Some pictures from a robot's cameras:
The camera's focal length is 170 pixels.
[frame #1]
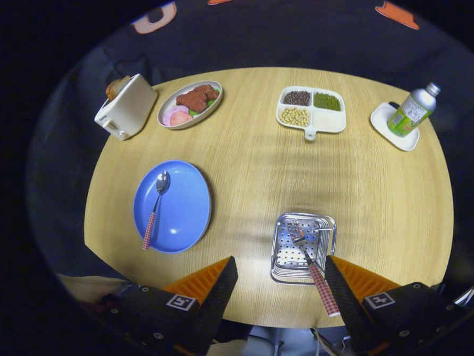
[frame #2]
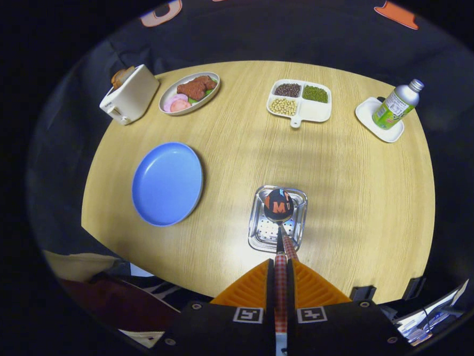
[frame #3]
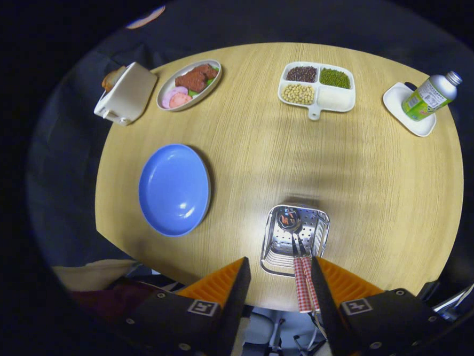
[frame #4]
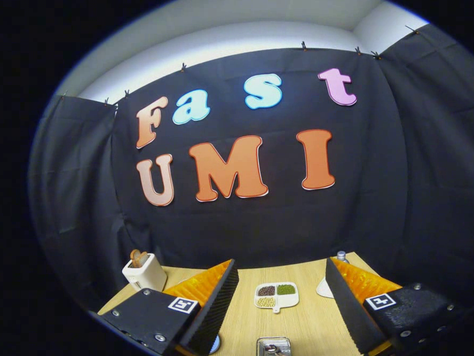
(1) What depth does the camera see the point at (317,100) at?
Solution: 71.9 cm.
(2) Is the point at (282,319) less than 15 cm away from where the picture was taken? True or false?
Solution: False.
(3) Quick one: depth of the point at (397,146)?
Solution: 59.3 cm.
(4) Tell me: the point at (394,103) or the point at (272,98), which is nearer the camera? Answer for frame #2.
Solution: The point at (394,103).
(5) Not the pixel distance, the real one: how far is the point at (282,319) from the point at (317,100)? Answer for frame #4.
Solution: 103.8 cm.
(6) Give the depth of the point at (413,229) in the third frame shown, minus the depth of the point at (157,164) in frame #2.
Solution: -23.0 cm.
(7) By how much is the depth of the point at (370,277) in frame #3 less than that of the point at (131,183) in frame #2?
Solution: 19.1 cm.
